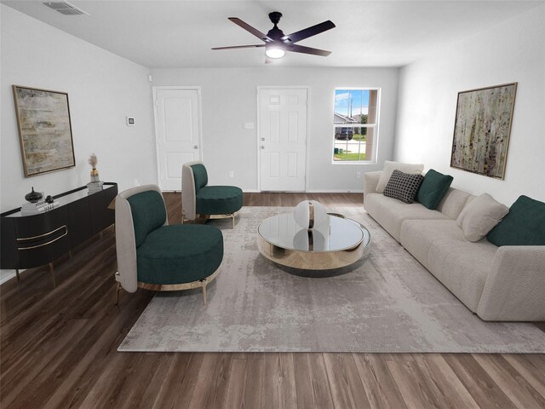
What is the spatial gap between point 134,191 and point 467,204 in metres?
3.24

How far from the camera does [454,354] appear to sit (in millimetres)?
2193

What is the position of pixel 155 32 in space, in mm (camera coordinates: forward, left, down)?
(4062, 1408, -2063)

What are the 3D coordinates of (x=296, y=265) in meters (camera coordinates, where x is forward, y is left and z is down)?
(3.06, -0.22, 0.55)

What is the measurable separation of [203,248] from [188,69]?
5.06 m

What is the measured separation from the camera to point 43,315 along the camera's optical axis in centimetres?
262

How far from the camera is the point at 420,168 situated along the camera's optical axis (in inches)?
199

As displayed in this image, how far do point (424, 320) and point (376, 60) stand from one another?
464 centimetres

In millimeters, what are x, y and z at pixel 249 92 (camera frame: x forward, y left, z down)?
(6730, 467, -2231)

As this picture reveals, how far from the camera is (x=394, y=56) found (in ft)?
17.8

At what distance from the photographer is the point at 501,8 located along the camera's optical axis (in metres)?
3.20

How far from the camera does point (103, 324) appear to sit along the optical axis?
2.51m

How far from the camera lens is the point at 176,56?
18.1 ft

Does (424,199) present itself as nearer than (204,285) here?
No

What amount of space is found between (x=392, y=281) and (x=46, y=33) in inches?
178

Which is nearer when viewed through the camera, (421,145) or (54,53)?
(54,53)

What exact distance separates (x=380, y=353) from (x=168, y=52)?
5.01 meters

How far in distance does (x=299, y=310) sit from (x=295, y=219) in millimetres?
1135

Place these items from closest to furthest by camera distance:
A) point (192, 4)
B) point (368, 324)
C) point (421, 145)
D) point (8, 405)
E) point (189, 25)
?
1. point (8, 405)
2. point (368, 324)
3. point (192, 4)
4. point (189, 25)
5. point (421, 145)

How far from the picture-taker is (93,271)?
338 cm

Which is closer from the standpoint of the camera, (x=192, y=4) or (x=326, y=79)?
(x=192, y=4)

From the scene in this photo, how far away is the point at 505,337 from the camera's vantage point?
7.66ft

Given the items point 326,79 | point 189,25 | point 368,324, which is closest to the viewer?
point 368,324
